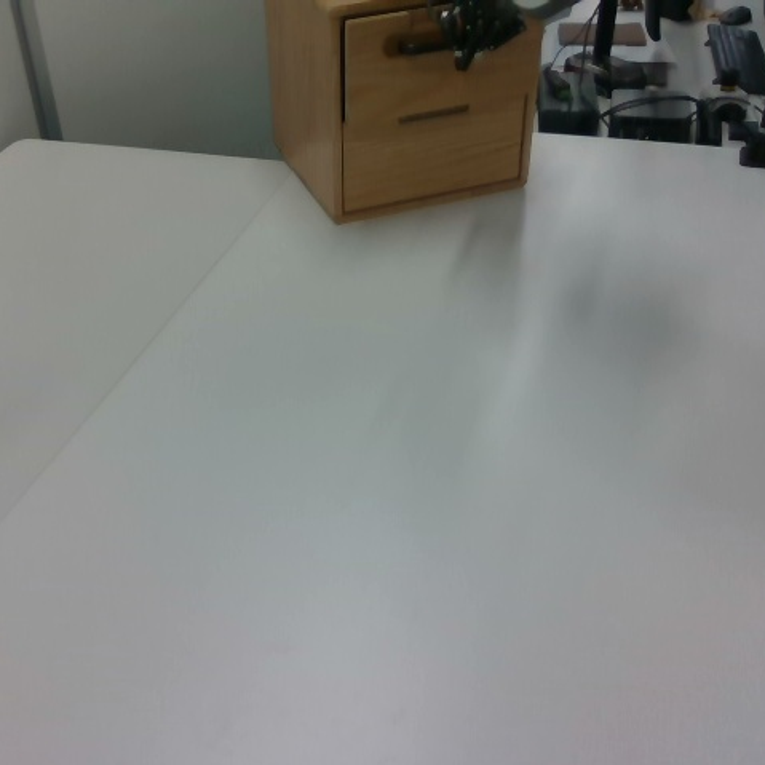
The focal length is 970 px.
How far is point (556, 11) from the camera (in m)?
1.114
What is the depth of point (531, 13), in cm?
112.5
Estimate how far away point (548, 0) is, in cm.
109.6
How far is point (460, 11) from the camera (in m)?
1.317
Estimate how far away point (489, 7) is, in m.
1.282
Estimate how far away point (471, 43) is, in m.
1.372
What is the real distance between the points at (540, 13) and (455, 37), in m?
0.249
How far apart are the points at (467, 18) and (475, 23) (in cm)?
1.3
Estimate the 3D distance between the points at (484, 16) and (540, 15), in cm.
21.9
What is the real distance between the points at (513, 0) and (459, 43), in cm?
24.7
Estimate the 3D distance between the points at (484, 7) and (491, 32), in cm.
6.9
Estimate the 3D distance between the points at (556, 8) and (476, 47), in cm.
28.2
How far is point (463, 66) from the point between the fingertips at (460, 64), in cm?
0.9
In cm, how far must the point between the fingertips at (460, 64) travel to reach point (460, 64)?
1.6
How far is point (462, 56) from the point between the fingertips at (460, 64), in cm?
2.6
